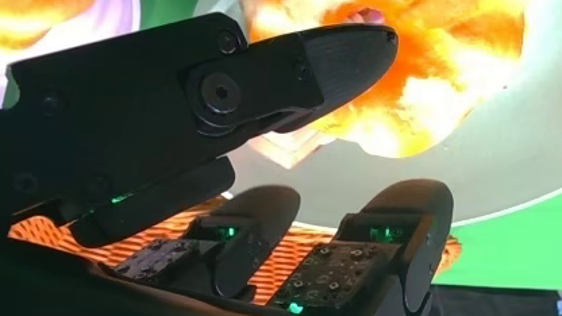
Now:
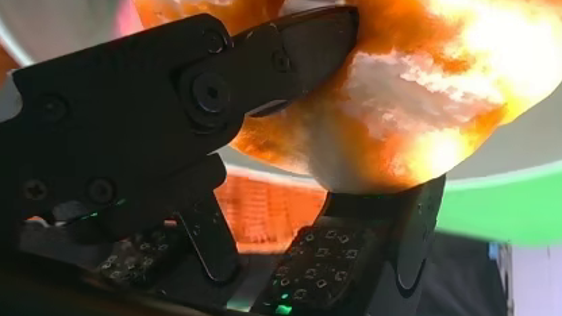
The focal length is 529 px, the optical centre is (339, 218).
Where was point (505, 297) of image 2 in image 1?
out of view
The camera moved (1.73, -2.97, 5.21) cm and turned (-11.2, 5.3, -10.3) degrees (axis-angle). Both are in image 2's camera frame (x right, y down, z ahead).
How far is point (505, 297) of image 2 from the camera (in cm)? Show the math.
Same point in image 1: out of view, so can't triangulate
Estimated depth ≈ 112.8 cm
